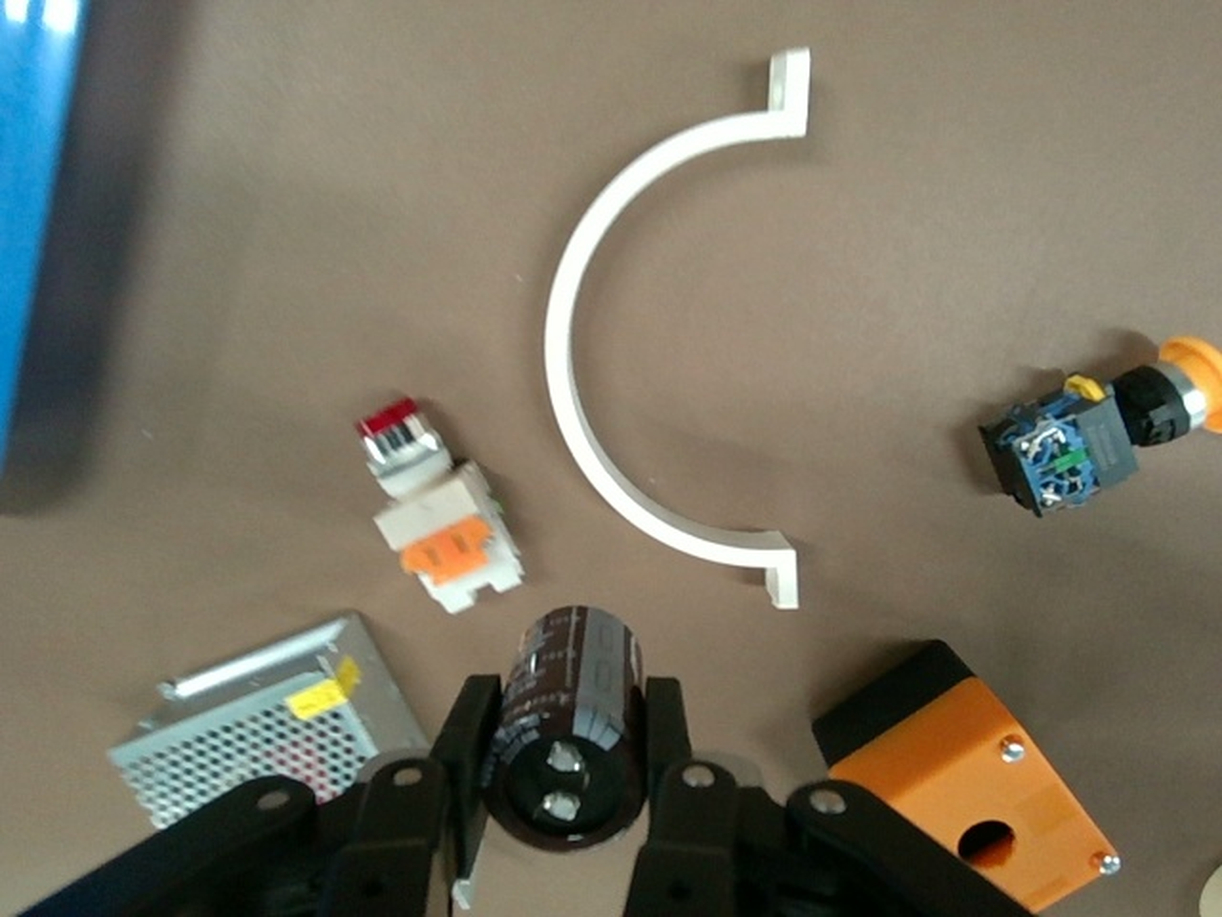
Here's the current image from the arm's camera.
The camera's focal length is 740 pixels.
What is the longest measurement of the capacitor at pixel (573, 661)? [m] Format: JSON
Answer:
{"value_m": 0.051}
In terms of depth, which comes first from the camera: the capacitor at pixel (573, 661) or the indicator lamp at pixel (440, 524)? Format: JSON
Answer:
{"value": "capacitor"}
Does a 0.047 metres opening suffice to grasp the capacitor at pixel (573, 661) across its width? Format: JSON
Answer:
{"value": true}
